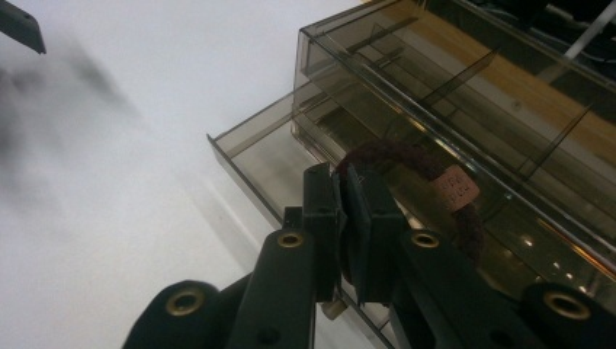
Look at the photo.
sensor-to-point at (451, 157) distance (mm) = 161
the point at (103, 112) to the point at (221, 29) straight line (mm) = 158
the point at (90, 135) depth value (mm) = 263
